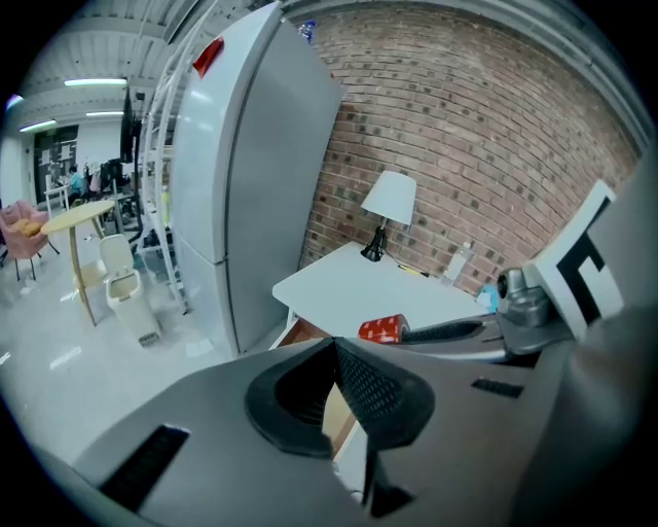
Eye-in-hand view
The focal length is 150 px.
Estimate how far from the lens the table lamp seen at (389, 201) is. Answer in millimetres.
about 524 mm
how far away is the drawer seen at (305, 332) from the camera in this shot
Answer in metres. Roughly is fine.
about 0.50 m
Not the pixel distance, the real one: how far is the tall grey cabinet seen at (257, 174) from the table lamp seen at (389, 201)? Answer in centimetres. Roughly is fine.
about 46 cm
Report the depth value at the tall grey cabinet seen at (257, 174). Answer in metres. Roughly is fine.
about 0.44 m
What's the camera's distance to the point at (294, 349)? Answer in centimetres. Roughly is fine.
about 8 cm
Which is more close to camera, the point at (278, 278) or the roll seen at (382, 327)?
the roll seen at (382, 327)
